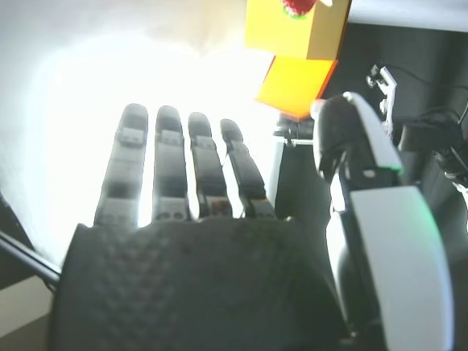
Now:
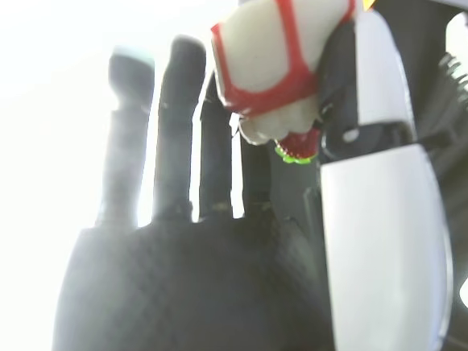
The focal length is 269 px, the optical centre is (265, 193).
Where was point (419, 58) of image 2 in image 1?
[427, 82]
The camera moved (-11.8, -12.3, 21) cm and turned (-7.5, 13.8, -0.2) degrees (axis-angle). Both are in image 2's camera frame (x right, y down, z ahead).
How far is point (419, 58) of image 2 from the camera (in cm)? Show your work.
In image 1: (427, 82)
Lens distortion: small
Corrected for the turn = (427, 82) rotated by (7.5, -13.8, 0.2) degrees = (356, 53)
Parallax in x = 356 - 419 = -63 px
Pixels from centre = 356 - 265 = 91 px
Depth = (focal length * move right - pixels from centre * move ahead) / parallax = (269 * (-11.8) - 91 * 21) / (-63) = (-3174.2 - 1911) / (-63) = -5085.2 / (-63) = 80.7 cm
